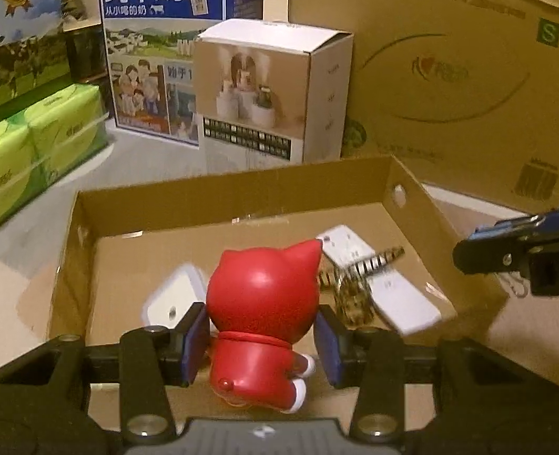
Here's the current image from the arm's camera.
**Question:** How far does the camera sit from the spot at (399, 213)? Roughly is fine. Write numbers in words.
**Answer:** Four hundred seven millimetres.

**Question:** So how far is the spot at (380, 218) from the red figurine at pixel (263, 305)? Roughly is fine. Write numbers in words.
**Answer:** Three hundred sixteen millimetres.

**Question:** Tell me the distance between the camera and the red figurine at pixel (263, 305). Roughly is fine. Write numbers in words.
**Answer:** One hundred thirty-two millimetres.

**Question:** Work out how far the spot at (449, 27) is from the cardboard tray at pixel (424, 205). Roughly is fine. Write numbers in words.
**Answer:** One hundred ninety-nine millimetres.

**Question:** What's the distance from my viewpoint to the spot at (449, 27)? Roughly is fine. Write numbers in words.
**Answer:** Three hundred fifty-seven millimetres.

